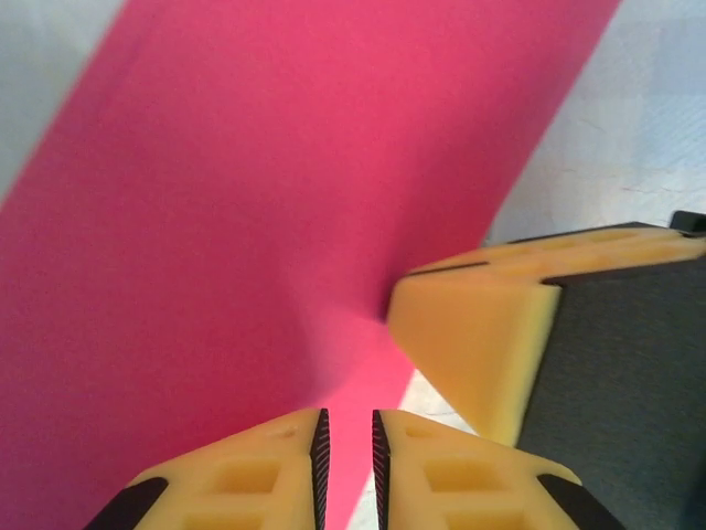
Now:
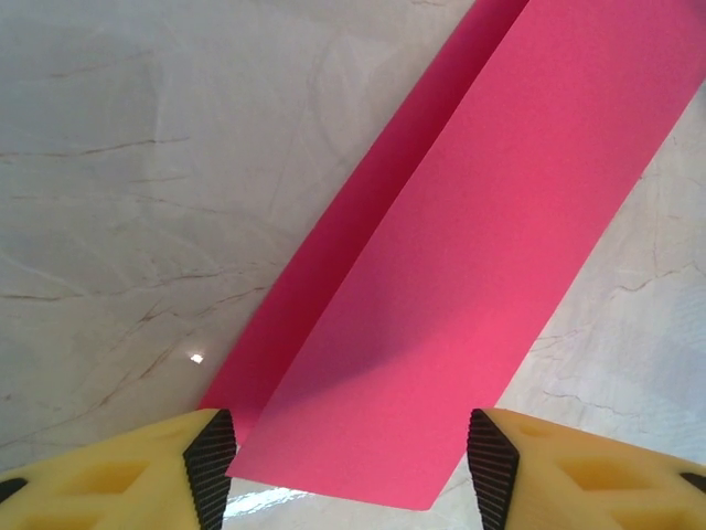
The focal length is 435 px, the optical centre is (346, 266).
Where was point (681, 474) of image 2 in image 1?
on the gripper
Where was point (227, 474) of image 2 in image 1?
on the gripper
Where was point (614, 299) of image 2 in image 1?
hidden
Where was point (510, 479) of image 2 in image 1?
on the gripper
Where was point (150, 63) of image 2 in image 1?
out of view
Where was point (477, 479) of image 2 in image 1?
on the gripper
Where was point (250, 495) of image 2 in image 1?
out of view
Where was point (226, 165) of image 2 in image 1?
out of view
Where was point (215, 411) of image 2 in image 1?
on the gripper
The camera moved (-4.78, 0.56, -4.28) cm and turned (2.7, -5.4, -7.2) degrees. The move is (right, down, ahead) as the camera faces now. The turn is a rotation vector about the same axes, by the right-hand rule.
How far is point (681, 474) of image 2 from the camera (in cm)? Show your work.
In image 1: it moves with the camera, so can't triangulate
Depth: about 6.2 cm
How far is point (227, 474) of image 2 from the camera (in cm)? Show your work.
In image 1: it moves with the camera, so can't triangulate
Depth: about 8.9 cm
